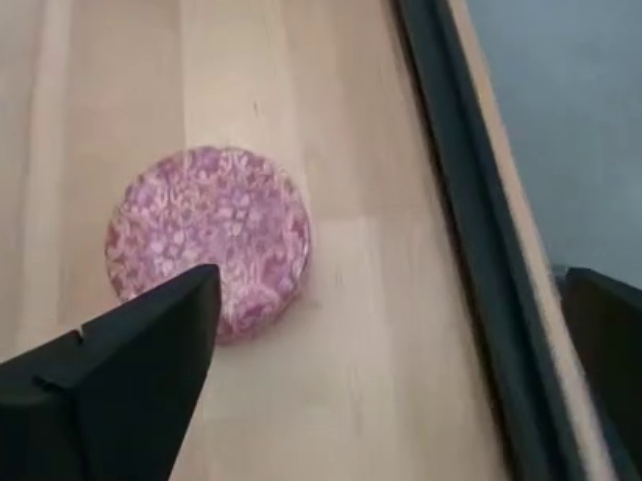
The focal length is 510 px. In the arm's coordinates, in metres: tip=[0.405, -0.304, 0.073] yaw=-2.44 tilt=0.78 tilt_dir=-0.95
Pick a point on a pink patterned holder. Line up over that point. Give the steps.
Pink patterned holder: at (213, 206)
Where the gripper would land: (359, 349)
Error right in the image ≈ -0.051 m
Error up in the image ≈ 0.037 m
Image right, in the arm's axes = (cos(yaw), sin(yaw)) = (cos(-2.44), sin(-2.44)) = (-0.764, -0.645)
Image up, in the arm's axes = (-sin(yaw), cos(yaw)) = (0.645, -0.764)
Move = error right · image right + error up · image up = -0.051 · (-0.764, -0.645) + 0.037 · (0.645, -0.764) = (0.063, 0.005) m
Goal = tip + move = (0.405, -0.304) + (0.063, 0.005) = (0.468, -0.299) m
Distance to move = √(0.063² + 0.005²) = 0.063 m
Lined up to begin with (within 0.02 m)? 0.063 ≥ 0.02, so no
